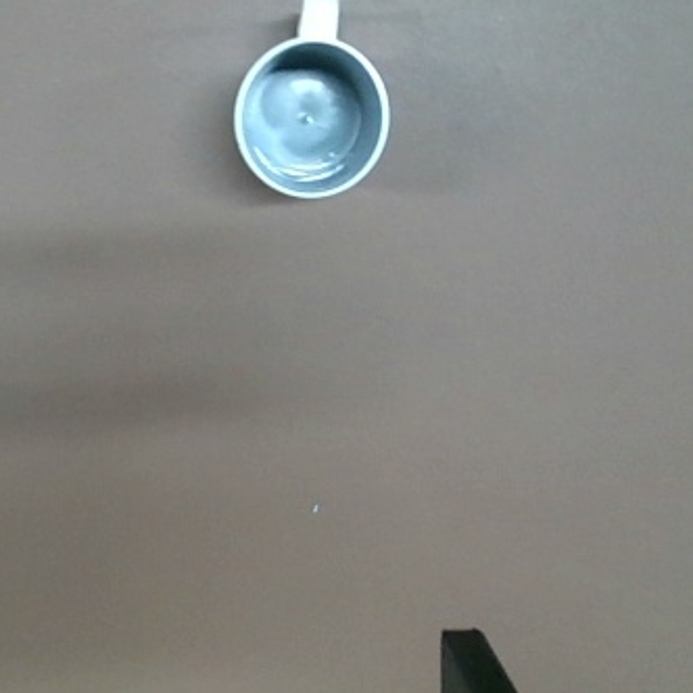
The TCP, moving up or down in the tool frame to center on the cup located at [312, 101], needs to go 0.174 metres up.
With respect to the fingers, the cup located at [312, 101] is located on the right.
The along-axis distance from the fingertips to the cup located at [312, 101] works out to 0.363 metres.
